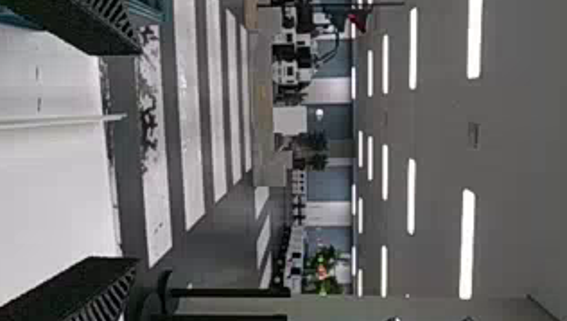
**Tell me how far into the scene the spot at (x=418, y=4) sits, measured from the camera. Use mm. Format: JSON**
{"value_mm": 5801}

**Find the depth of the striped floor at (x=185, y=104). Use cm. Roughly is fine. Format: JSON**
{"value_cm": 320}

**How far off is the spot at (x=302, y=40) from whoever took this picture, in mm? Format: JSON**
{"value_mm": 9546}

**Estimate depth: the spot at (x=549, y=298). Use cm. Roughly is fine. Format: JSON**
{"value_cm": 270}

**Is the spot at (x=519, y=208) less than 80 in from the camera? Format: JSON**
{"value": false}

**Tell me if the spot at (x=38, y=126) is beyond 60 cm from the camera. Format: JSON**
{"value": false}

